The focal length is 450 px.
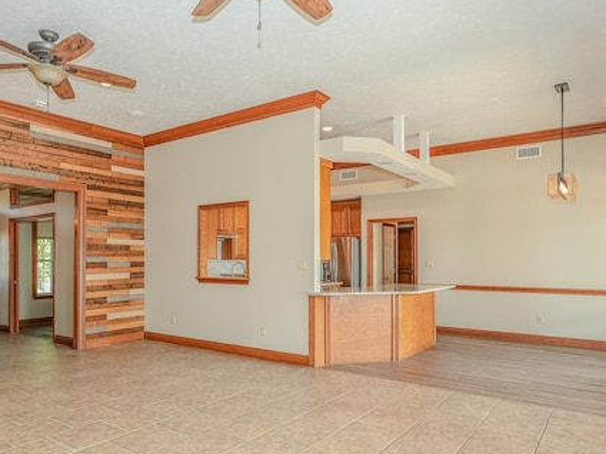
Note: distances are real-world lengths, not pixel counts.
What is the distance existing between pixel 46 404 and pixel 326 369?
9.28 feet

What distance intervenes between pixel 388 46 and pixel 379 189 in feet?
12.7

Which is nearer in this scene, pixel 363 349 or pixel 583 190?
pixel 363 349

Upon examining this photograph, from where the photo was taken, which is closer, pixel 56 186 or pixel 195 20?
pixel 195 20

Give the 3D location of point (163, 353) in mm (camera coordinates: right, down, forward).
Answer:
(-1852, 1677, 5873)

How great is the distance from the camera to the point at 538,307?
271 inches

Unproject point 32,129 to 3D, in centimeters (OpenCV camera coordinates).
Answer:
(-348, -125, 567)

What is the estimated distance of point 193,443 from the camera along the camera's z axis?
3046mm

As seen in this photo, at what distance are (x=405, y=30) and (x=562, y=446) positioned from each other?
130 inches

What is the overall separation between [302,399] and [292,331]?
1403mm

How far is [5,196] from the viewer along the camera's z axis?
26.4 feet

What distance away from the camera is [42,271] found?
28.6 ft

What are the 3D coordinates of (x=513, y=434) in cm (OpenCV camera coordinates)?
(150, 149, 330)

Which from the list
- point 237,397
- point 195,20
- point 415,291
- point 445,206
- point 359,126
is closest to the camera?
point 195,20

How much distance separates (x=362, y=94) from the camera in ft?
17.3

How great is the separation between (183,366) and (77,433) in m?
2.04

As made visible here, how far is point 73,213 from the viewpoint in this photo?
6.42 meters

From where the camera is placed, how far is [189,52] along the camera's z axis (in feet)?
13.5

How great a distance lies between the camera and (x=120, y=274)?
21.8ft

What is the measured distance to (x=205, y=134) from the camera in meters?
6.32

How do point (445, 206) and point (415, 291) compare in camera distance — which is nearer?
point (415, 291)

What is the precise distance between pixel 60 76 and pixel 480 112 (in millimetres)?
4855

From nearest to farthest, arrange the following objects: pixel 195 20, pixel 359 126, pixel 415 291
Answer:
pixel 195 20 → pixel 415 291 → pixel 359 126
